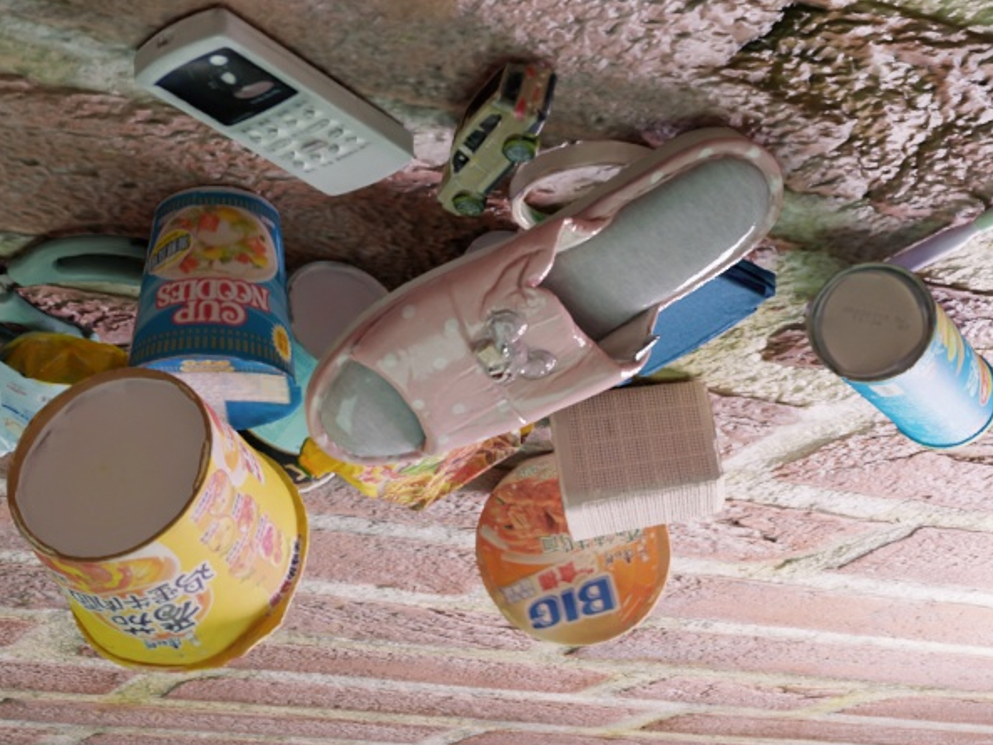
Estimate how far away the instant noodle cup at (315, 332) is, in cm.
92.2
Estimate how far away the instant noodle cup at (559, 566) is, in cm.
122.7
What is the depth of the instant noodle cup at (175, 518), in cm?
77.9
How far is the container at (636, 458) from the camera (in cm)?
109.0
